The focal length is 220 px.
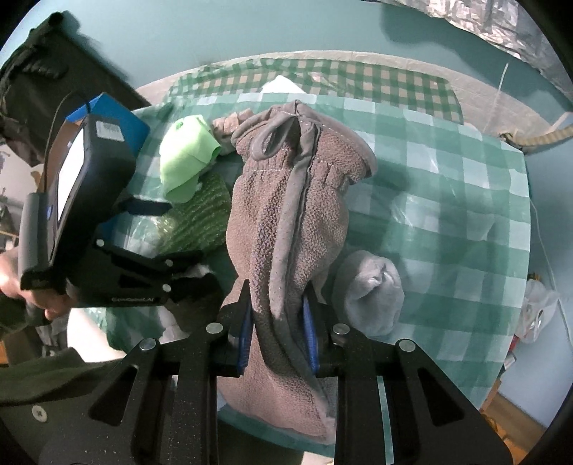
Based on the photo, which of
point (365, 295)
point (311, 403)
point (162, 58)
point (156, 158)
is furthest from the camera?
point (162, 58)

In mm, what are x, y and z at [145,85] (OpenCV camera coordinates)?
(-702, -781, 832)

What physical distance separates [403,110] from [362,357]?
247 millimetres

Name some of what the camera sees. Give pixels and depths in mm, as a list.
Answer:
- pale grey rolled cloth (372, 286): 136 mm

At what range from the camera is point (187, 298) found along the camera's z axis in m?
0.175

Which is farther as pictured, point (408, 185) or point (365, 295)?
point (408, 185)

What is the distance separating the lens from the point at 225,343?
71 millimetres

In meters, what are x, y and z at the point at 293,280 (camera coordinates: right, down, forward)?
(0.007, 0.022, 0.097)

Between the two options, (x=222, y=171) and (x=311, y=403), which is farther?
(x=222, y=171)

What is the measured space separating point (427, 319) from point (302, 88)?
28.03 inches

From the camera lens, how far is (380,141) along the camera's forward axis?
0.192 m

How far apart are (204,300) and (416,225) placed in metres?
0.197

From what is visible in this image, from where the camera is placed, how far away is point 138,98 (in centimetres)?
90.9

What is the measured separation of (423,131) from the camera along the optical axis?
7.10 inches

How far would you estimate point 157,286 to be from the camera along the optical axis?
140mm

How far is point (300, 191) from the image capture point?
0.101 meters

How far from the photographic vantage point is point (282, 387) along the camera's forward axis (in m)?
0.091

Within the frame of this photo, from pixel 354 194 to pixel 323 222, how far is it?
0.105 m
